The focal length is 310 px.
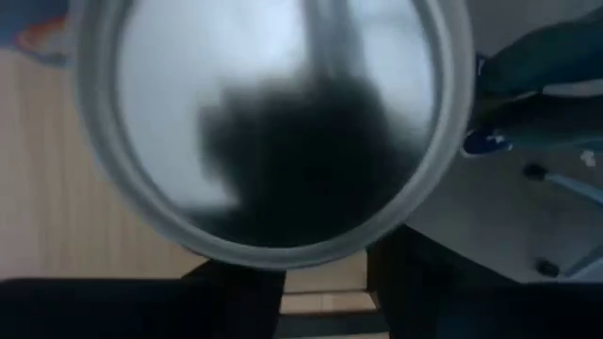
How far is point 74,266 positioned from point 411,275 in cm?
16.7

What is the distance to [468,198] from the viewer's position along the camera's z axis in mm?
1215

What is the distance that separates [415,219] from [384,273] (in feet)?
3.97

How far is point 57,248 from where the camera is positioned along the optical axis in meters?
0.15

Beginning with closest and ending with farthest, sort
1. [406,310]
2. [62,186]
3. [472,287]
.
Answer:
[472,287]
[406,310]
[62,186]

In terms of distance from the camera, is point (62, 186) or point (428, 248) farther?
point (62, 186)

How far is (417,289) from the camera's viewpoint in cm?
7.0

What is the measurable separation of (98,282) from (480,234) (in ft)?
4.69

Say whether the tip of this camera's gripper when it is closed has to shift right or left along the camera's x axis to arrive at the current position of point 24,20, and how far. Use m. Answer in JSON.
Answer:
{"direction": "left", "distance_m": 0.114}

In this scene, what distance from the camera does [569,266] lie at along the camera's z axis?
126.8cm

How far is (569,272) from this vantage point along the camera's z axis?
1268 mm

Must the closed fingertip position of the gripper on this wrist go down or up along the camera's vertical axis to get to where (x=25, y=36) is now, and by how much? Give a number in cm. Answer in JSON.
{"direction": "up", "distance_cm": 7.2}

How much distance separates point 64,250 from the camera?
15.4 centimetres

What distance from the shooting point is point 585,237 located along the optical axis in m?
1.26

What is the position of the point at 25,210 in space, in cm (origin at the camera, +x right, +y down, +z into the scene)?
(-13.9, 1.9, 15.1)

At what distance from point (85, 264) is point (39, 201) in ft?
0.13

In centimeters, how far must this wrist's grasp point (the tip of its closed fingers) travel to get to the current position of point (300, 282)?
6.9

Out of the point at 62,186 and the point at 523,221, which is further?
the point at 523,221

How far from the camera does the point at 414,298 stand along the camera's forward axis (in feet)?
0.23

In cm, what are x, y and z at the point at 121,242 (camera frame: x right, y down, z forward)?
(-9.4, 3.6, 15.6)

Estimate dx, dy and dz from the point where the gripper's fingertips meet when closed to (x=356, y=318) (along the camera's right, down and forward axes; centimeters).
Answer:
(1.7, 5.6, 4.5)

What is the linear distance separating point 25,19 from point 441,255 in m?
0.16

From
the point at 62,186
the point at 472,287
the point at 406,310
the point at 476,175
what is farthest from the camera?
the point at 476,175

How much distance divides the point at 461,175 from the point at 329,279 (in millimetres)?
1206

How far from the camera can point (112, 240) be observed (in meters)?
0.15

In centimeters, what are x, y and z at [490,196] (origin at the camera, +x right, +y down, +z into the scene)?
(75.3, 9.7, 122.0)
